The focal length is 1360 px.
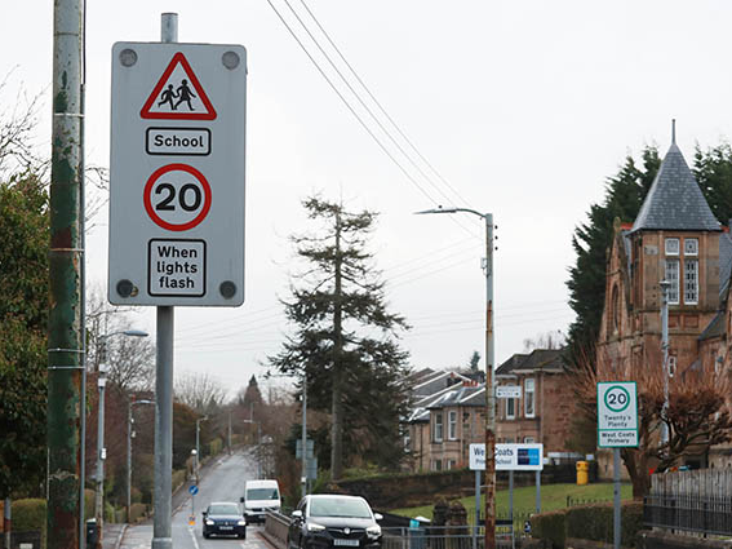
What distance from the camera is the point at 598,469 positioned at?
243 feet

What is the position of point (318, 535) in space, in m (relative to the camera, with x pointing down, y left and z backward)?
(6.08, 1.11, -31.83)

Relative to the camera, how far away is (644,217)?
6853 cm

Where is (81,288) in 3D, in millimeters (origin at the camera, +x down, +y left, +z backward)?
(82, 1637, -7825)

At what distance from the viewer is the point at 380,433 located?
258 feet

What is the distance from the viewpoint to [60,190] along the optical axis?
7.59 metres

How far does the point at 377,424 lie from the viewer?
78.4 meters

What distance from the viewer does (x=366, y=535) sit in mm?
31824

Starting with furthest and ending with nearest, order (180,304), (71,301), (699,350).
(699,350), (71,301), (180,304)

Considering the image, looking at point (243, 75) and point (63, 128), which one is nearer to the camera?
point (243, 75)

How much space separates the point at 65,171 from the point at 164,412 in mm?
2104

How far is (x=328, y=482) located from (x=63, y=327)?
7102cm

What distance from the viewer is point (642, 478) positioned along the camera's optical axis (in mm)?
37471

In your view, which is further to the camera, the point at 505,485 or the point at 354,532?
the point at 505,485

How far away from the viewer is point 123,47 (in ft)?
20.5

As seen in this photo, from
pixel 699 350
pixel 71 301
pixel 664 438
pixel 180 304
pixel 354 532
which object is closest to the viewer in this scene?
pixel 180 304

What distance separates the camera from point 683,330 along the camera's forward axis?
68.3 metres

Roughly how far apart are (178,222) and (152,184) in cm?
21

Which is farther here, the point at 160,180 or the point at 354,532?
the point at 354,532

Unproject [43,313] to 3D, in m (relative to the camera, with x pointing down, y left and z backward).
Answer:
(0.64, 5.30, -22.28)

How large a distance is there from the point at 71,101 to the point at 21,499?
36.9 m

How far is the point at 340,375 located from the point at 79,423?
6947 centimetres

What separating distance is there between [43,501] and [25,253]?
2137 cm
